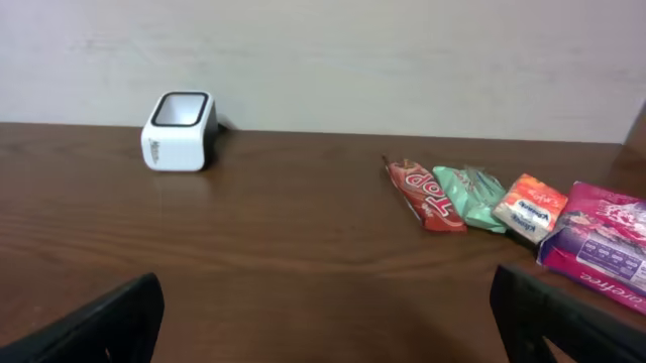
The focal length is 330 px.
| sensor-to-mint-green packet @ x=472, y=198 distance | 39.0 centimetres |
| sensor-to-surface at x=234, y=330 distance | 26.7 centimetres |
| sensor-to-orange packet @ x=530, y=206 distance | 33.5 centimetres |
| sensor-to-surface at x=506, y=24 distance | 52.2 centimetres |
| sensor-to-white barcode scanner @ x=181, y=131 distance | 45.6 centimetres |
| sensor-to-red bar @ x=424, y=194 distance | 40.7 centimetres |
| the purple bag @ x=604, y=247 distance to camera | 28.9 centimetres |
